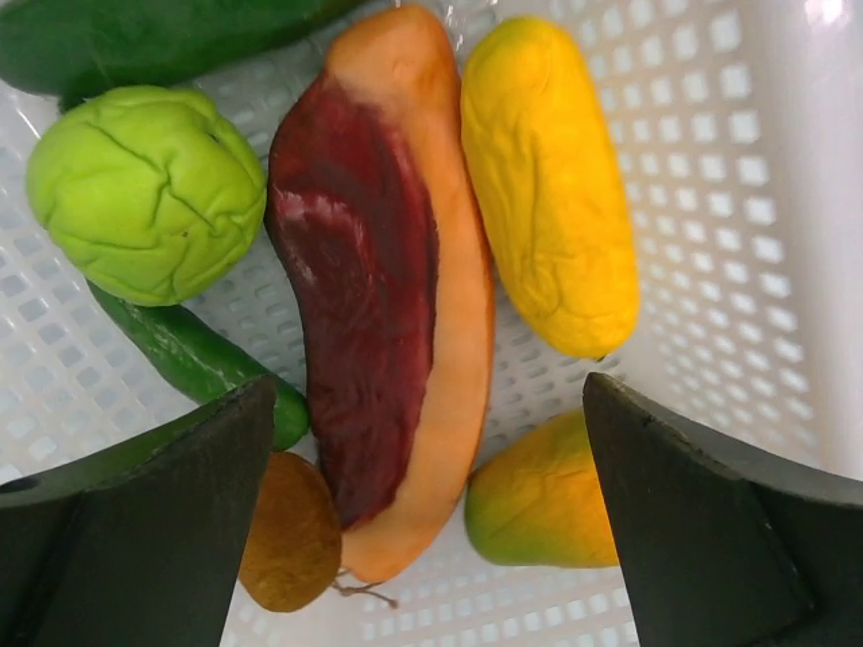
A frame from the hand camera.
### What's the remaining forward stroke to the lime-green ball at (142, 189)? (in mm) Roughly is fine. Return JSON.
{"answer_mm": 41}

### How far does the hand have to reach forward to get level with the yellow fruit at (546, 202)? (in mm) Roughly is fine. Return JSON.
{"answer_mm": 45}

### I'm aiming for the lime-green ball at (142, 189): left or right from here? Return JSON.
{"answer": "left"}

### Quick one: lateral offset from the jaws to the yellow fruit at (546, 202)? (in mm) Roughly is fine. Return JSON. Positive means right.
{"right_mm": 36}

